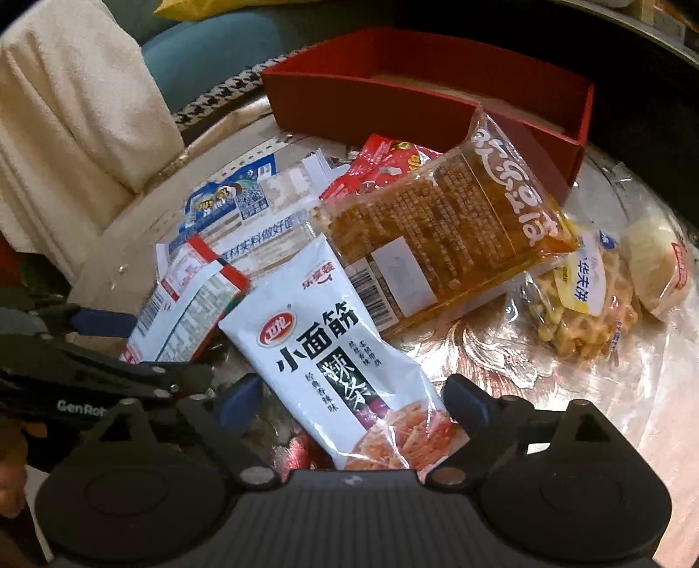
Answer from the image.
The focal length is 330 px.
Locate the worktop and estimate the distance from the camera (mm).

(604, 380), 140 millimetres

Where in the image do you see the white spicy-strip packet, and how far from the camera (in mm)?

(332, 363), 147 millimetres

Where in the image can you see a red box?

(420, 101)

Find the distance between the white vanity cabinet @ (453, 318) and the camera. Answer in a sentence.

I'd need a view that shows the white vanity cabinet, and this one doesn't.

